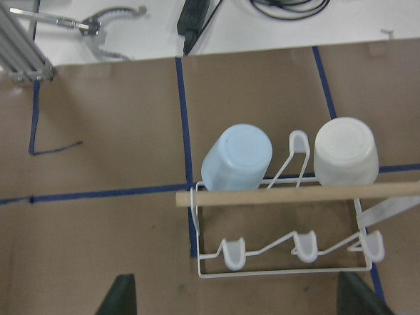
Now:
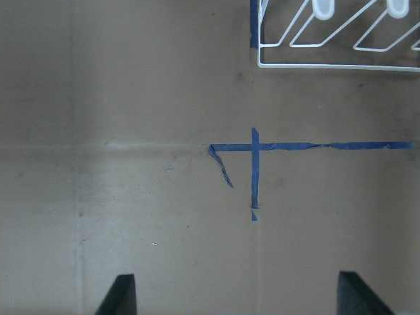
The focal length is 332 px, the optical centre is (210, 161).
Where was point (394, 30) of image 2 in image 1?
[328, 230]
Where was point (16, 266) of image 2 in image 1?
out of view
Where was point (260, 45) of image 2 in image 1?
[199, 258]
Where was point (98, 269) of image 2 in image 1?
out of view
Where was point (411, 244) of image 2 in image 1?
out of view
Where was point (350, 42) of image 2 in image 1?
[288, 245]
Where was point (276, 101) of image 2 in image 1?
[221, 314]
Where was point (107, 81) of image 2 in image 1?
[43, 304]
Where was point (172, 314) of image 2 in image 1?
out of view
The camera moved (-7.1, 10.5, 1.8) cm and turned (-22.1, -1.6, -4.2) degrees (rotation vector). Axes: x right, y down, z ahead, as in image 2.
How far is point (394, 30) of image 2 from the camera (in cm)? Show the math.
Same point in image 1: (328, 230)
Lens distortion: small
With the camera's turn undone = (328, 230) rotated by (22.1, 1.6, 4.2) degrees = (337, 109)
Shift in y = 109 - 30 = 79 px
Pixels from centre = 109 - 161 = -52 px
Depth = (focal length · move down - pixels from centre · move ahead) / shift = (332 · 10.5 - (-52) · 1.8) / 79 = (3486 - (-93.6)) / 79 = 3579.6 / 79 = 45.3 cm
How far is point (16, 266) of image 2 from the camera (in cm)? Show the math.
Same point in image 1: out of view, so can't triangulate
Estimated depth ≈ 46.9 cm
